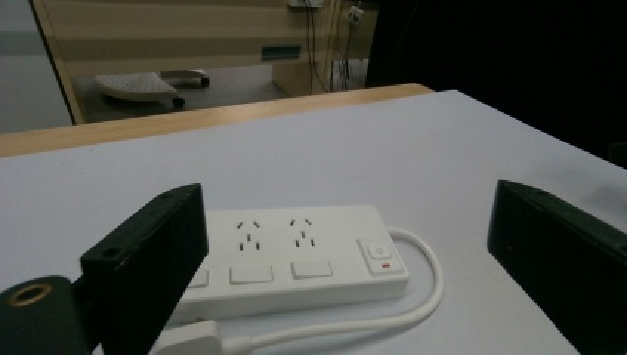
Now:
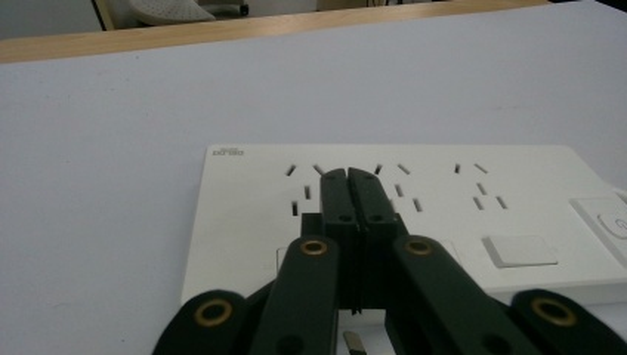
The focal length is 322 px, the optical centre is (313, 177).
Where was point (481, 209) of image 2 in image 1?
[297, 246]
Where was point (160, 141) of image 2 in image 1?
[103, 212]
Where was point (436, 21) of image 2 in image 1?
[329, 112]
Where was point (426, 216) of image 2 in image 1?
[261, 252]
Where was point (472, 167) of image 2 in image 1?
[302, 221]
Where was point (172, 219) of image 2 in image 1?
hidden
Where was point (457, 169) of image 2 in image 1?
[292, 223]
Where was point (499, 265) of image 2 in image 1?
[294, 277]
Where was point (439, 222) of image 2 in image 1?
[268, 255]
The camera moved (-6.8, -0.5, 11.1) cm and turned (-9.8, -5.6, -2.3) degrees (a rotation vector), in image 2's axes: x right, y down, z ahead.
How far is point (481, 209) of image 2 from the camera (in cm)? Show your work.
In image 1: (297, 246)
Lens distortion: small
With the camera's turn undone = (297, 246) rotated by (9.8, 5.6, 2.3) degrees = (327, 190)
Parallax in x = 327 - 481 = -154 px
Pixels from centre = 327 - 313 = 14 px
Depth = (focal length · move right - pixels from centre · move ahead) / parallax = (322 · (-6.8) - 14 · 11.1) / (-154) = (-2189.6 - 155.4) / (-154) = -2345 / (-154) = 15.2 cm
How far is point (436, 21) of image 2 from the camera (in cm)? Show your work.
In image 1: (329, 112)
Lens distortion: small
With the camera's turn undone = (329, 112) rotated by (9.8, 5.6, 2.3) degrees = (366, 52)
Parallax in x = 366 - 436 = -70 px
Pixels from centre = 366 - 313 = 53 px
Depth = (focal length · move right - pixels from centre · move ahead) / parallax = (322 · (-6.8) - 53 · 11.1) / (-70) = (-2189.6 - 588.3) / (-70) = -2777.9 / (-70) = 39.7 cm
